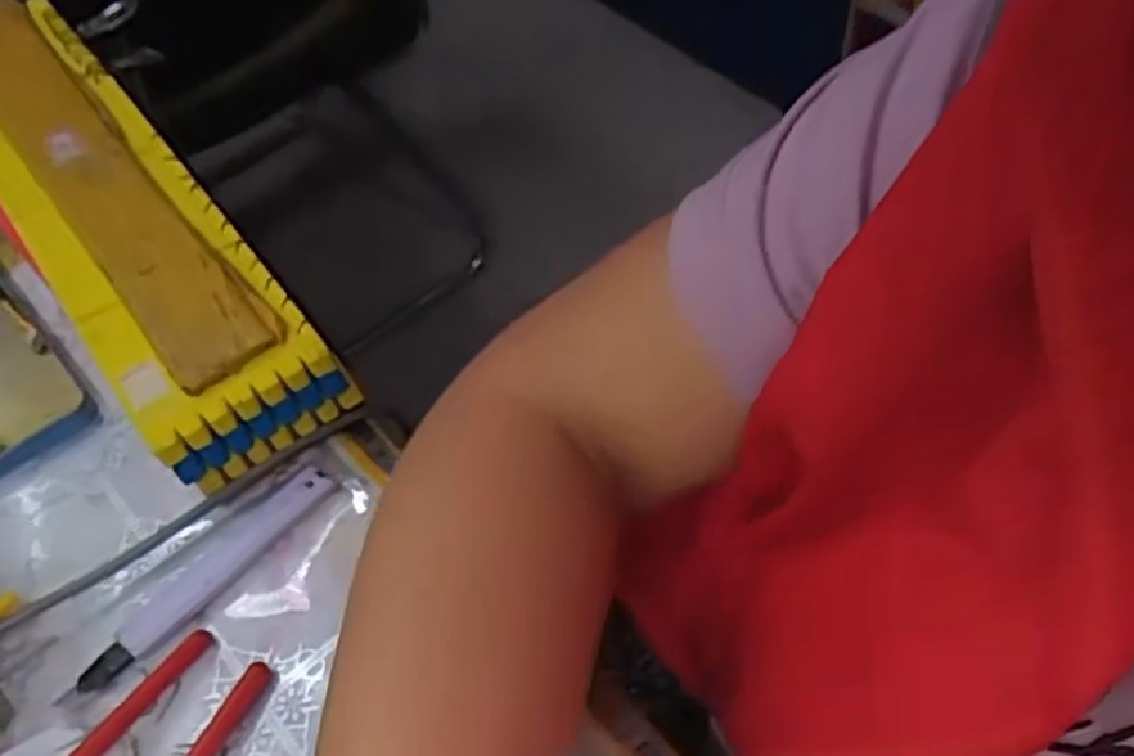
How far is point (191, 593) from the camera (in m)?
0.373
